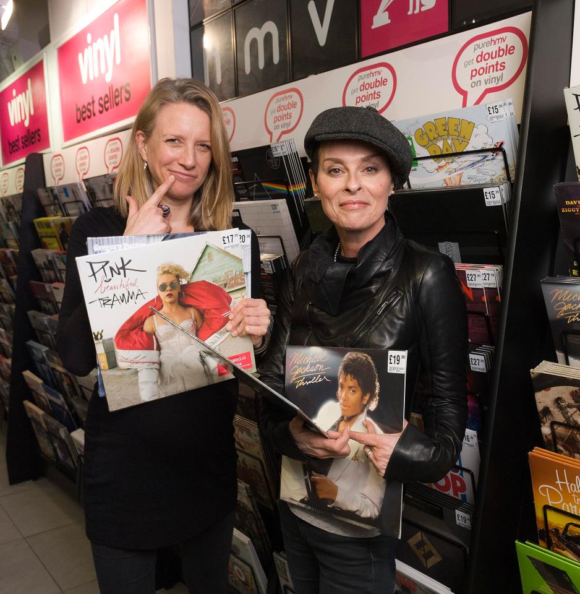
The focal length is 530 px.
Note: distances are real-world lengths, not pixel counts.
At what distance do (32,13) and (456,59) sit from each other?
372cm

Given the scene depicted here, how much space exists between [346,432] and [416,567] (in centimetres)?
79

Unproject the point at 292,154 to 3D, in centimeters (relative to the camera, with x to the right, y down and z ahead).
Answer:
(1, -46, 172)

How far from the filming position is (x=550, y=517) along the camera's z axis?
3.87ft

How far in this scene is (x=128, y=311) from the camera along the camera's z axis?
1.22 m

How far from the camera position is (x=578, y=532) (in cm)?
113

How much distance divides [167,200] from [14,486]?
3.39 m

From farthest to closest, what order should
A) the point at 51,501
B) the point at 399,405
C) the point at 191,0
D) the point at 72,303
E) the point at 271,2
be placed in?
the point at 51,501
the point at 191,0
the point at 271,2
the point at 72,303
the point at 399,405

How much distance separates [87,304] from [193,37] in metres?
1.95

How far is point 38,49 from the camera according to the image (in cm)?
411

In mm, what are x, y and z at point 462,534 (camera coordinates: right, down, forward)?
(481, 662, 1479)

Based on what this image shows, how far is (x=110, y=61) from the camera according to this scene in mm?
3156

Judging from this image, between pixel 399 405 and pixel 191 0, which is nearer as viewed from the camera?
pixel 399 405

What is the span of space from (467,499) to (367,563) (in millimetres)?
439

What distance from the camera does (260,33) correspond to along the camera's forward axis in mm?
2273

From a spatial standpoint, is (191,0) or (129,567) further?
(191,0)

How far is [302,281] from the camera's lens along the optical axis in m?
1.32

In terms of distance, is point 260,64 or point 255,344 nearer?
point 255,344

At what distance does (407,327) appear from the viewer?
1.11 meters

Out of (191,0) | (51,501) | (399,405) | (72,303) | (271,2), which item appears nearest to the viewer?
(399,405)

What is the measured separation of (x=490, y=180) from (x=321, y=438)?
779 millimetres

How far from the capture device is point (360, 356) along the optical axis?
1.08 meters

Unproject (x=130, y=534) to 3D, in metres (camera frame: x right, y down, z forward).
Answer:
(-0.41, 0.61, 1.37)
